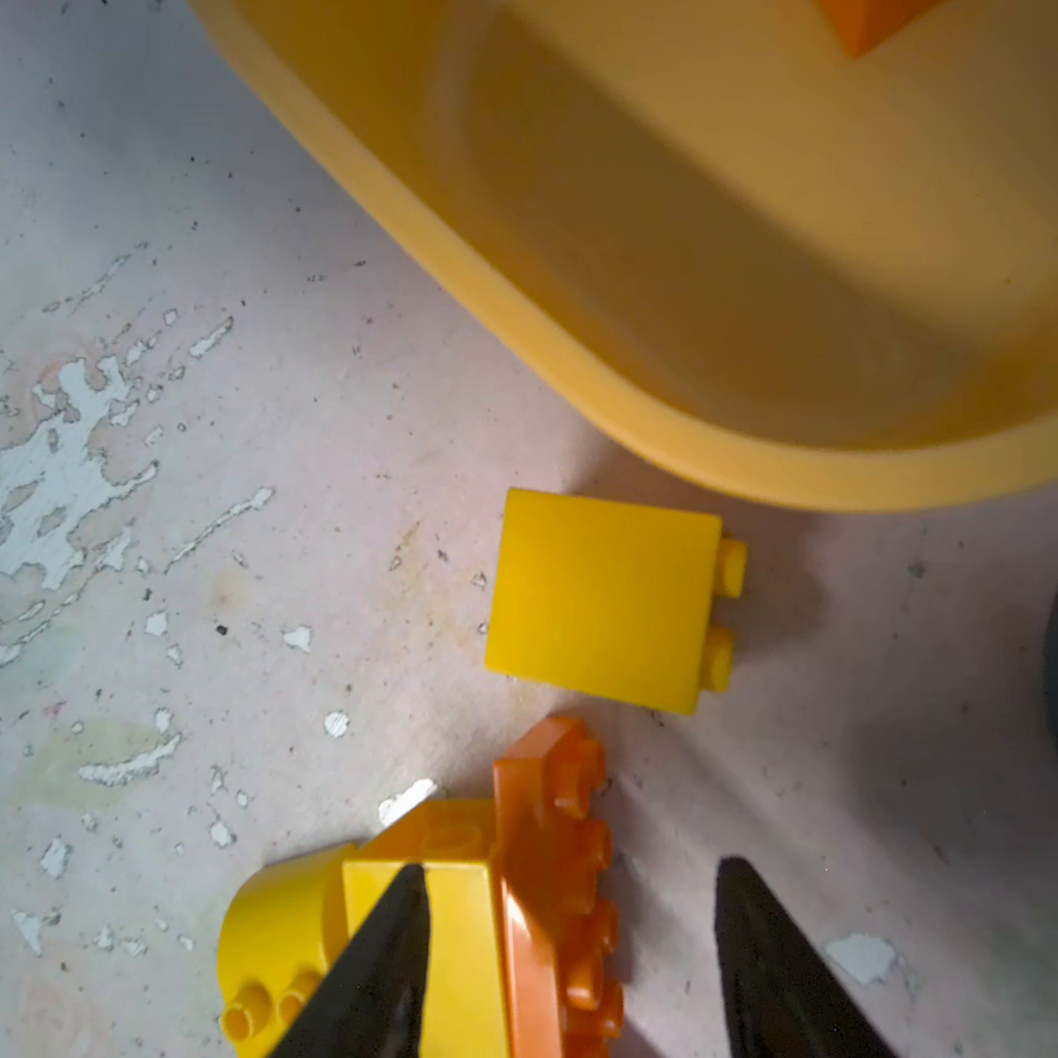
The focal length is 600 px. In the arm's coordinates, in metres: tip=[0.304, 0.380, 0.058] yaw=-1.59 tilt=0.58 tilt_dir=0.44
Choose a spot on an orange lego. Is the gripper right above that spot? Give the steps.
Orange lego: pixel (554, 845)
Spot straight below the gripper: (589, 835)
Error right in the image ≈ -0.004 m
Error up in the image ≈ 0.000 m
Image right, in the arm's axes = (cos(yaw), sin(yaw)) = (cos(-1.59), sin(-1.59)) = (-0.019, -1.000)
Image up, in the arm's axes = (-sin(yaw), cos(yaw)) = (1.000, -0.019)
Move = error right × image right + error up × image up = -0.004 × (-0.019, -1.000) + 0.000 × (1.000, -0.019) = (0.000, 0.004) m
New position = tip + move = (0.304, 0.380) + (0.000, 0.004) = (0.304, 0.384) m
Length of the move = √(0.000² + 0.004²) = 0.004 m
Lined up (within 0.02 m)? 0.004 < 0.02, so yes
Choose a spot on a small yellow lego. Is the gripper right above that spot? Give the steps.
Small yellow lego: pixel (613, 576)
Spot straight below the gripper: (589, 835)
Error right in the image ≈ 0.008 m
Error up in the image ≈ 0.046 m
Image right, in the arm's axes = (cos(yaw), sin(yaw)) = (cos(-1.59), sin(-1.59)) = (-0.019, -1.000)
Image up, in the arm's axes = (-sin(yaw), cos(yaw)) = (1.000, -0.019)
Move = error right × image right + error up × image up = 0.008 × (-0.019, -1.000) + 0.046 × (1.000, -0.019) = (0.046, -0.009) m
New position = tip + move = (0.304, 0.380) + (0.046, -0.009) = (0.350, 0.371) m
Length of the move = √(0.046² + (-0.009)²) = 0.047 m
Lined up (within 0.02 m)? 0.047 ≥ 0.02, so no
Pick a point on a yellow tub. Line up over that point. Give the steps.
Yellow tub: pixel (902, 276)
Spot straight below the gripper: (589, 835)
Error right in the image ≈ 0.061 m
Error up in the image ≈ 0.102 m
Image right, in the arm's axes = (cos(yaw), sin(yaw)) = (cos(-1.59), sin(-1.59)) = (-0.019, -1.000)
Image up, in the arm's axes = (-sin(yaw), cos(yaw)) = (1.000, -0.019)
Move = error right × image right + error up × image up = 0.061 × (-0.019, -1.000) + 0.102 × (1.000, -0.019) = (0.101, -0.063) m
New position = tip + move = (0.304, 0.380) + (0.101, -0.063) = (0.405, 0.317) m
Length of the move = √(0.101² + (-0.063)²) = 0.119 m
Lined up to begin with (within 0.02 m)? 0.119 ≥ 0.02, so no
